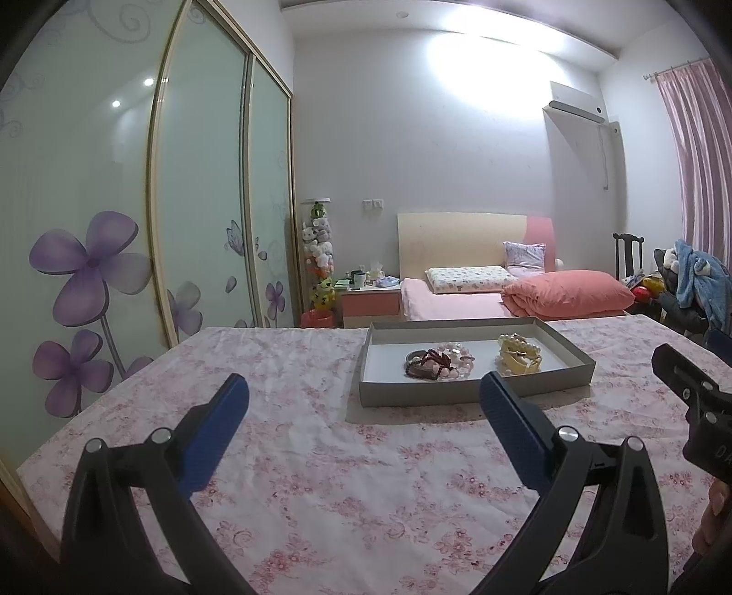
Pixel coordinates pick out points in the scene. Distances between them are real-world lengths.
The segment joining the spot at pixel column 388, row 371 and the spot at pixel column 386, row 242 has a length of 207 cm.
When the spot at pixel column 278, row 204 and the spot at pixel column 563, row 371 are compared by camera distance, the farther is the spot at pixel column 278, row 204.
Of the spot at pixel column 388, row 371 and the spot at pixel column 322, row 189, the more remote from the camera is the spot at pixel column 322, row 189.
